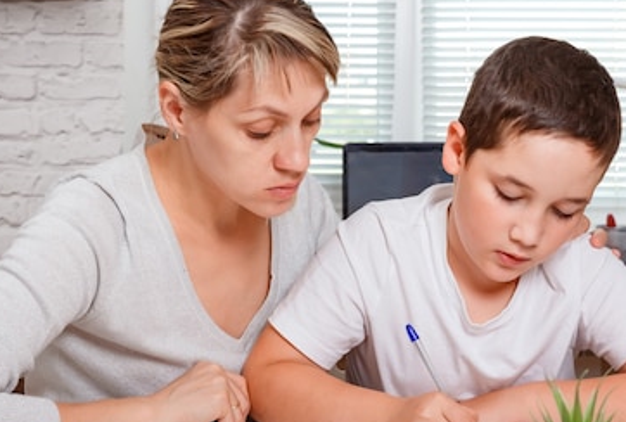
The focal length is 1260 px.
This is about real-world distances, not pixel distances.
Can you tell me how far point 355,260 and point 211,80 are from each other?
0.95ft

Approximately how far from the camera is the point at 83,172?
5.41ft

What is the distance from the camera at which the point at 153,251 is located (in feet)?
5.38

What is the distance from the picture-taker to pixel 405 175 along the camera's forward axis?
2934mm

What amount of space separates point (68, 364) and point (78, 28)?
165 centimetres

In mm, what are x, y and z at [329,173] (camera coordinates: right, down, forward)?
(43, -97, 3277)

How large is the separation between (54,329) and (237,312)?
11.6 inches

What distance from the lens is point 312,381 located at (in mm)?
1465

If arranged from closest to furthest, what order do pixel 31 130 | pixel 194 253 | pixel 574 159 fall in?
pixel 574 159 < pixel 194 253 < pixel 31 130

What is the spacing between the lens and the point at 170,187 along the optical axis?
1.71m

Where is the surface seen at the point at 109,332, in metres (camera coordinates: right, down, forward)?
(-0.26, 0.16, 1.64)

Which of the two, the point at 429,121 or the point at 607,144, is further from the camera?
the point at 429,121

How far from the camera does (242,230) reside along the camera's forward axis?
1.75m

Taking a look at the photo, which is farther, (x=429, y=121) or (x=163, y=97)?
(x=429, y=121)

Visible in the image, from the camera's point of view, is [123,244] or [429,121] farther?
[429,121]

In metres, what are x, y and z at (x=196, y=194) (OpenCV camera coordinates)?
(-0.16, -0.02, 1.70)

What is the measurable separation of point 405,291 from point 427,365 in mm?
100

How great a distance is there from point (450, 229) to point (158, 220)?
1.25ft

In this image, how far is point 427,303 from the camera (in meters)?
1.60

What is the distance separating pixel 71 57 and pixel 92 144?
22cm

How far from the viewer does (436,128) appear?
3.31 m

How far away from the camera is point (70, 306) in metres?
1.51

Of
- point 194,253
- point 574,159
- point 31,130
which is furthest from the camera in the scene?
point 31,130
